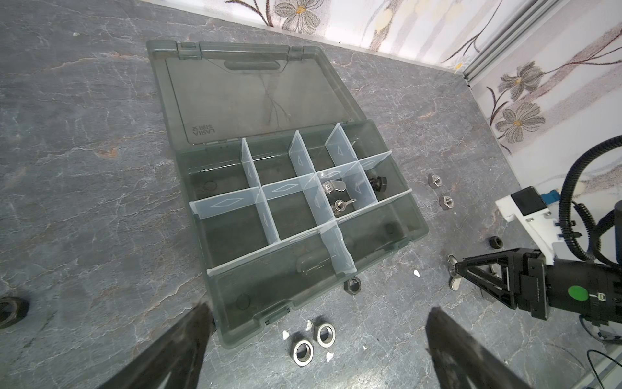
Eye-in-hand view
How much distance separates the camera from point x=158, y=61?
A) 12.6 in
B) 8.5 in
A)
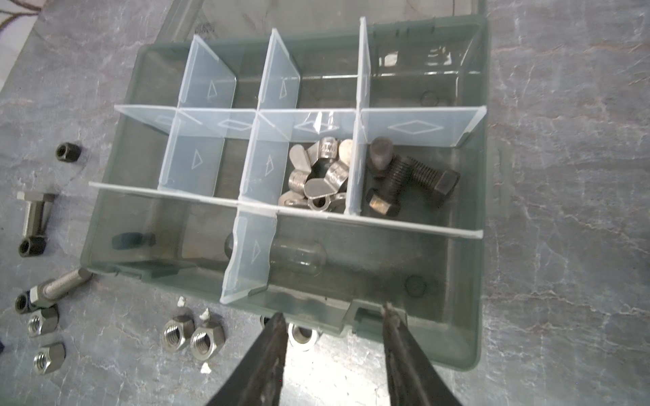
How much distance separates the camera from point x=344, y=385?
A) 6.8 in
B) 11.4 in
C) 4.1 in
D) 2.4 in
A)
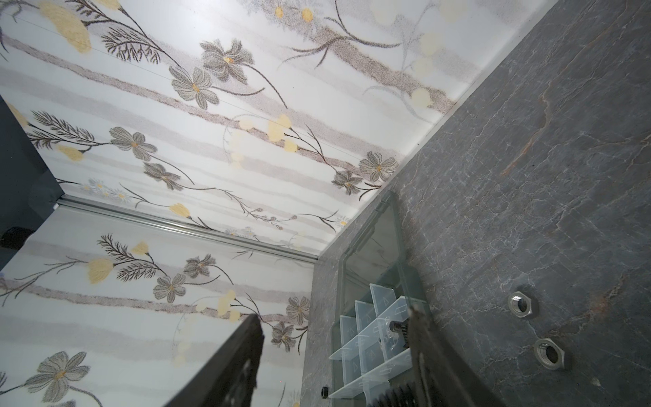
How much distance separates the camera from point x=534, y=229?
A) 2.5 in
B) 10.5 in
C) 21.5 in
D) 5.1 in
B)
